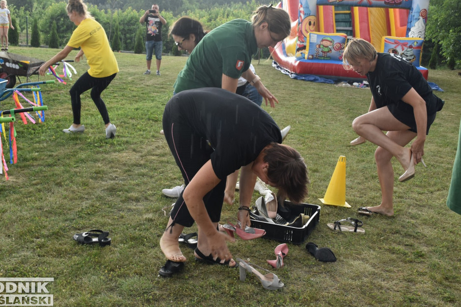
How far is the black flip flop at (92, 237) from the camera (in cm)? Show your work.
Edge pixels: (73, 235), (111, 239)
True size across the view ~ 30.4 cm
Apparent size = sqrt((111 - 73)**2 + (239 - 235)**2) = 38 px
Focal length ~ 390 px
Depth = focal length * true size / apparent size = 390 * 30.4 / 38 = 312.0 cm
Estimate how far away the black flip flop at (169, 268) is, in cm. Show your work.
Edge pixels: (160, 268), (183, 268)
True size across the view ~ 16.7 cm
Apparent size = 183 - 160 = 23 px
Depth = focal length * true size / apparent size = 390 * 16.7 / 23 = 283.2 cm
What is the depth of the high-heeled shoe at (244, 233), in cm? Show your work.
Edge pixels: (221, 226), (263, 236)
True size across the view ~ 32.1 cm
Apparent size = sqrt((263 - 221)**2 + (236 - 226)**2) = 43 px
Depth = focal length * true size / apparent size = 390 * 32.1 / 43 = 291.1 cm
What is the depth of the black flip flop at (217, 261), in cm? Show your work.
Edge pixels: (194, 250), (237, 266)
True size across the view ~ 35.4 cm
Apparent size = sqrt((237 - 194)**2 + (266 - 250)**2) = 46 px
Depth = focal length * true size / apparent size = 390 * 35.4 / 46 = 300.1 cm
